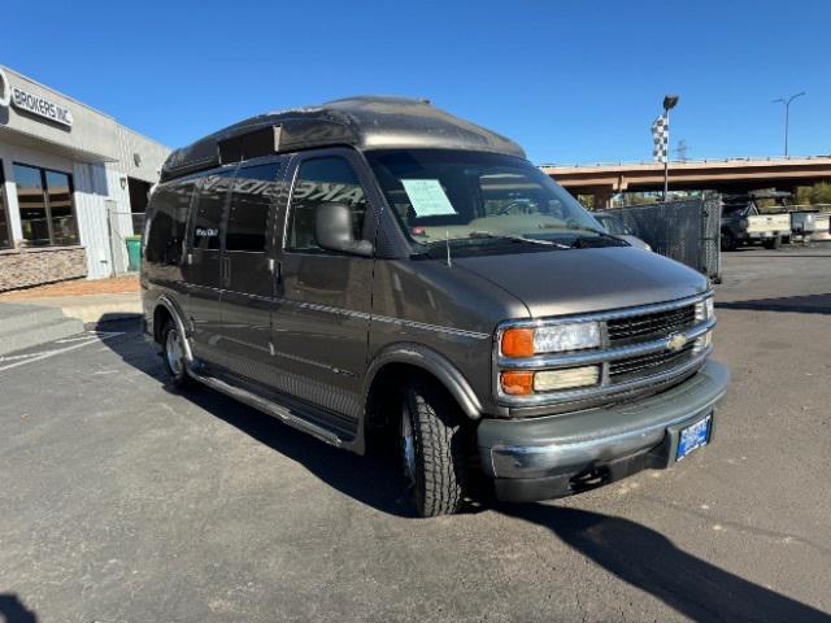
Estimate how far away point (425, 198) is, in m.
3.707
